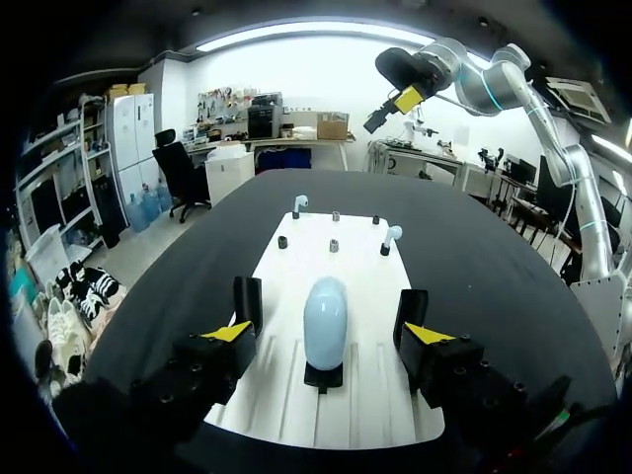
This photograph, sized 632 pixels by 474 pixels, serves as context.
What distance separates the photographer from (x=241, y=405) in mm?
95

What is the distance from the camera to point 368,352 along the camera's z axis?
0.137 meters

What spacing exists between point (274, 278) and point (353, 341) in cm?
9.8

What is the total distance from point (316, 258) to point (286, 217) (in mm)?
112

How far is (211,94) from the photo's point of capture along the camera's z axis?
89.01 inches

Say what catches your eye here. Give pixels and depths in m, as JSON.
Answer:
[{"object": "pale blue earbud case", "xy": [324, 318], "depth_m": 0.101}]

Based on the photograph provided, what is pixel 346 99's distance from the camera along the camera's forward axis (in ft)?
7.721

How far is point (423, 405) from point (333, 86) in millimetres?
3209

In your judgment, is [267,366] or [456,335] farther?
[456,335]

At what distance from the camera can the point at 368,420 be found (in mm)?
93

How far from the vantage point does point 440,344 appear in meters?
0.068

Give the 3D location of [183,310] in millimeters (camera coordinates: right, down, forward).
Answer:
(-144, 60, 160)

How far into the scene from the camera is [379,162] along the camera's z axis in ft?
7.558

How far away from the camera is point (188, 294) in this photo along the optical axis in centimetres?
17.8

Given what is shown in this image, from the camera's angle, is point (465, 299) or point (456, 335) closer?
point (456, 335)

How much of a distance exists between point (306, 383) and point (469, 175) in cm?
371.9

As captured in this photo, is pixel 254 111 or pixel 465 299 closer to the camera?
pixel 465 299

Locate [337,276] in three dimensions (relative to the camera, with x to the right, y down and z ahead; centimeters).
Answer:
(0.7, 2.8, 20.5)
